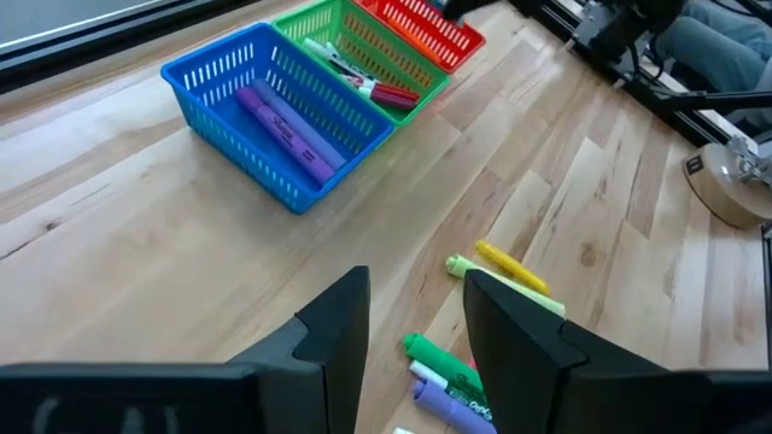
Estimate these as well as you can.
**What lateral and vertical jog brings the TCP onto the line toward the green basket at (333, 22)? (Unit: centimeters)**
Go 7.2 cm to the left and 11.4 cm up.

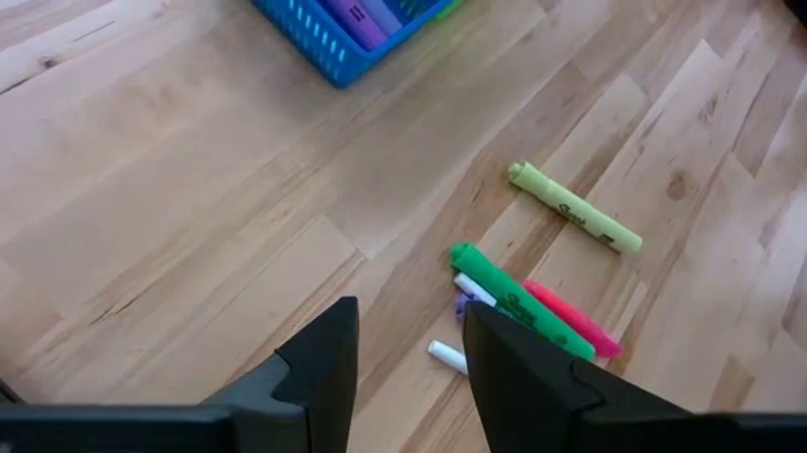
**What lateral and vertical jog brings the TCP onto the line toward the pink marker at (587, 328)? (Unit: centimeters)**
Go 13.7 cm to the right and 10.6 cm down.

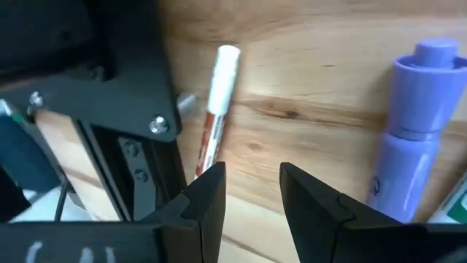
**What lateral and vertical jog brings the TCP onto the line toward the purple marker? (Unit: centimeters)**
Go 4.2 cm to the right and 4.9 cm up.

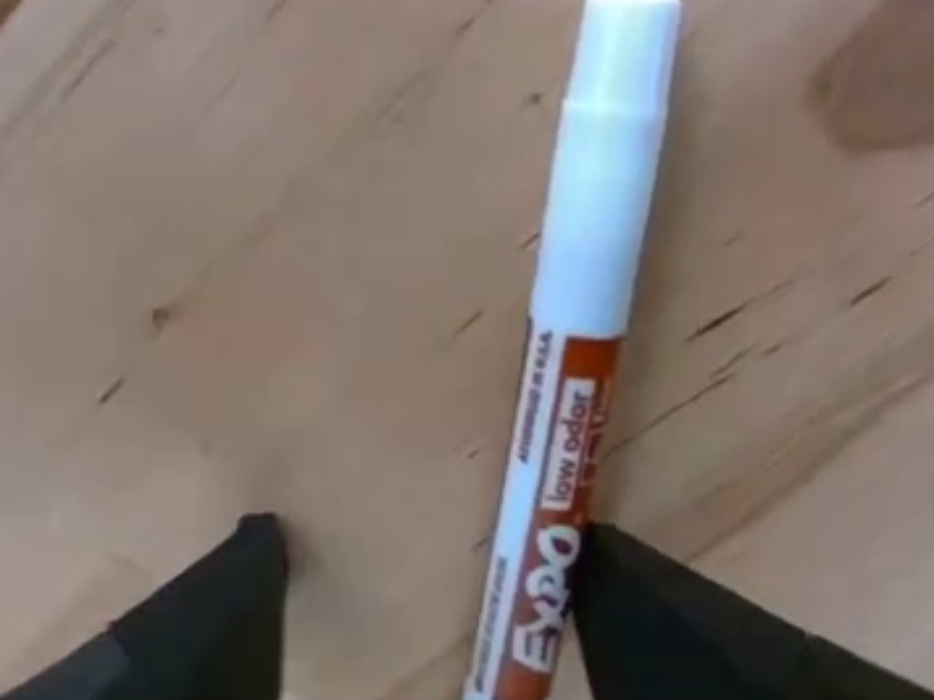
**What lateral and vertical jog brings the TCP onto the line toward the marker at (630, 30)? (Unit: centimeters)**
Go 0.9 cm to the right and 6.1 cm up.

